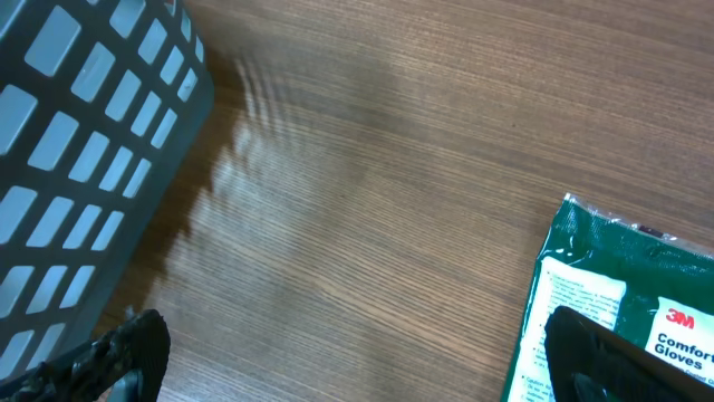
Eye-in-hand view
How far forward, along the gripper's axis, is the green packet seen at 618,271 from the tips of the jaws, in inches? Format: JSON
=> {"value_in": 4.7}
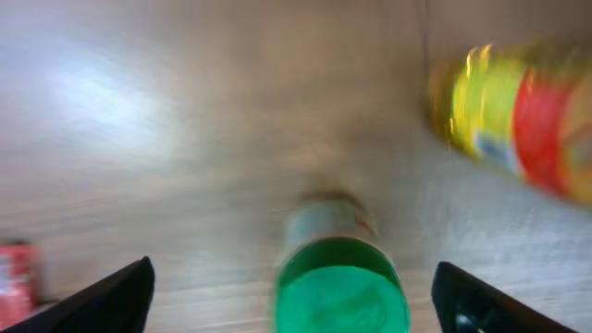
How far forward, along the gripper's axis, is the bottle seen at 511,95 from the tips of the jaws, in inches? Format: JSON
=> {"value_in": 1.8}
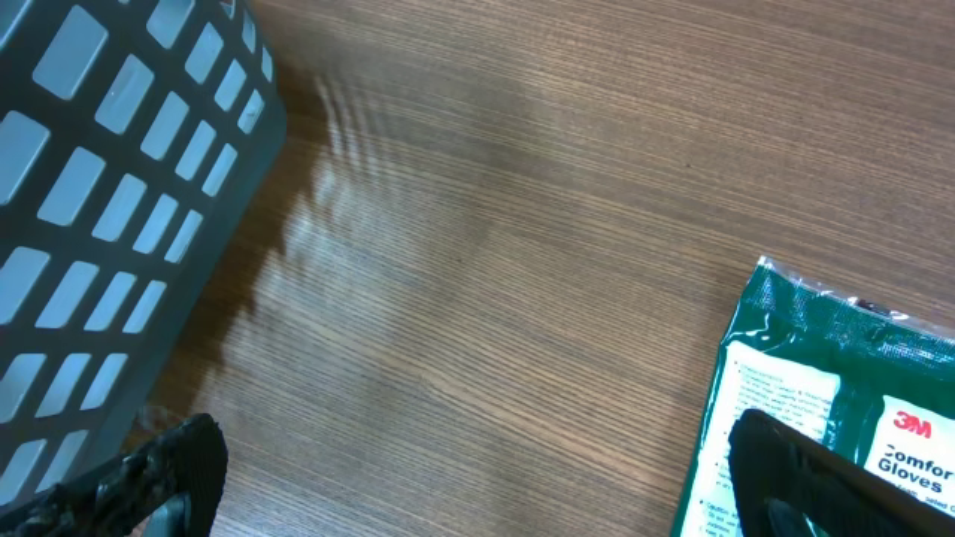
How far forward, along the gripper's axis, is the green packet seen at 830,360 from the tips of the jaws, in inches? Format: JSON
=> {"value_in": 4.8}
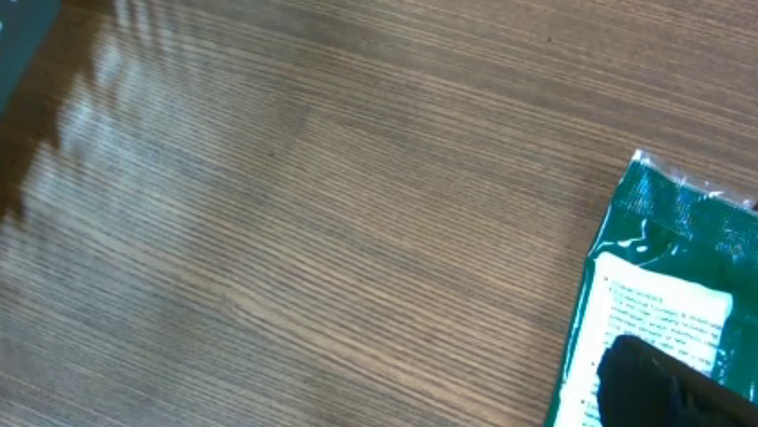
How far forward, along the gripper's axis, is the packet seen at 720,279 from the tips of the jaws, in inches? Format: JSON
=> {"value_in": 4.7}
